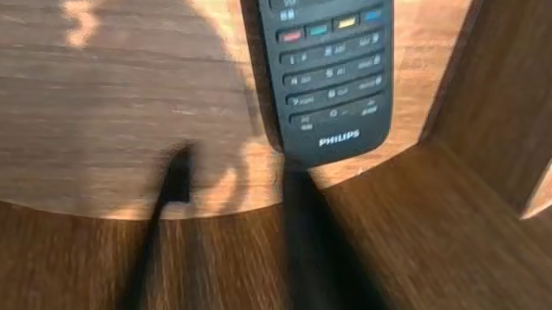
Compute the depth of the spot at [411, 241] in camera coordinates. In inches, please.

8.6 in

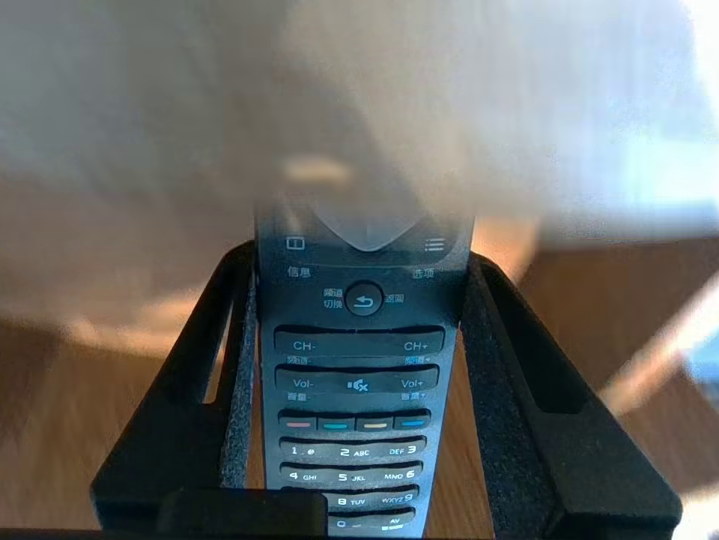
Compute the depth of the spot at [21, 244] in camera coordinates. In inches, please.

6.3 in

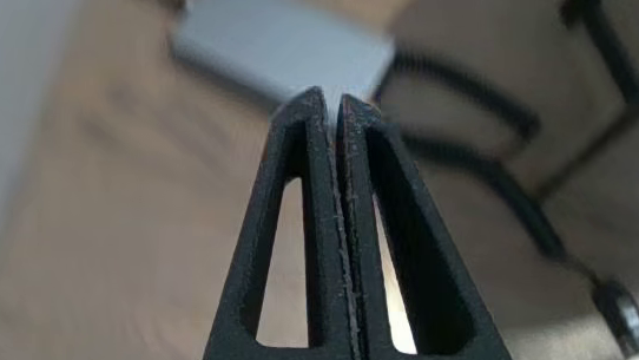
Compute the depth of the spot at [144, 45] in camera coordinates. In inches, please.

35.6 in

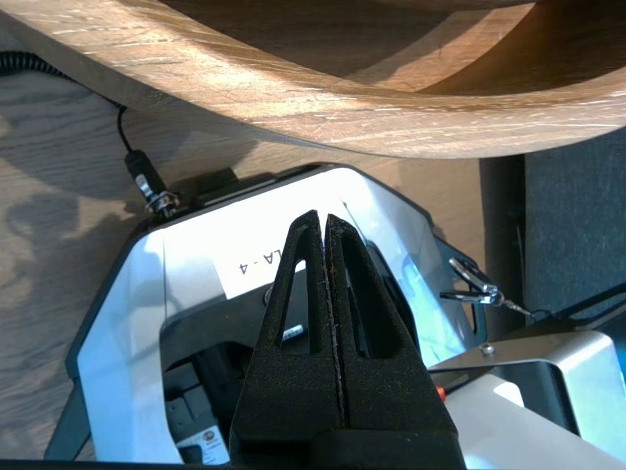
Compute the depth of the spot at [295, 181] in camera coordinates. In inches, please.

17.7 in

